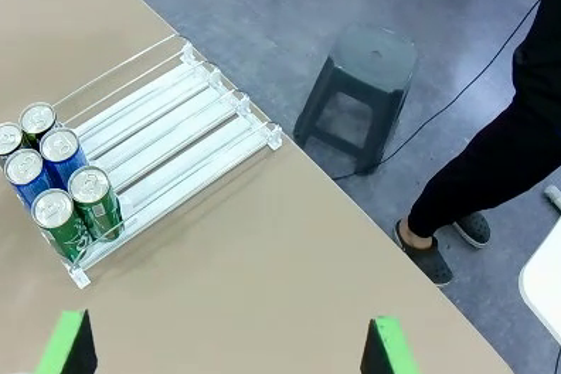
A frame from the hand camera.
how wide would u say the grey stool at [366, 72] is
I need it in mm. 289 millimeters
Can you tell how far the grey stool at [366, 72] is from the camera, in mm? 1475 millimeters
